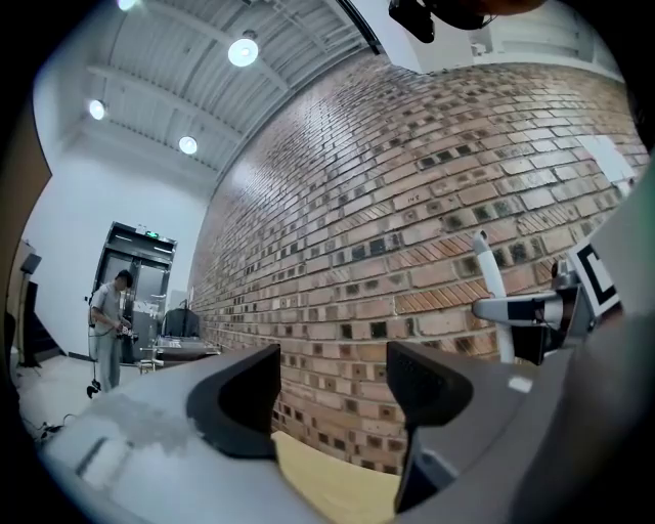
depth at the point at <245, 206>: 135.3 cm.
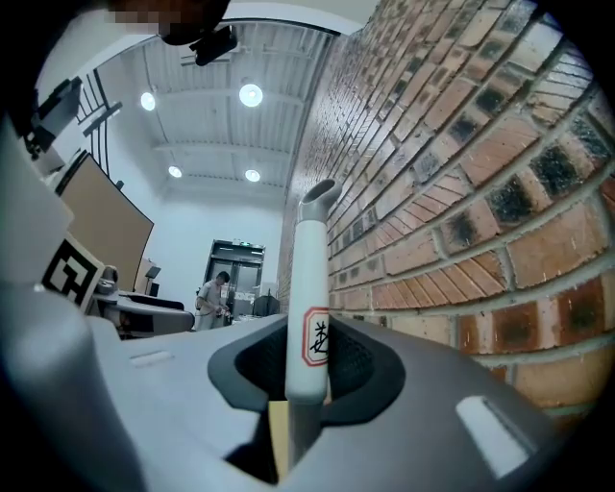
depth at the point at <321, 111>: 108.6 cm.
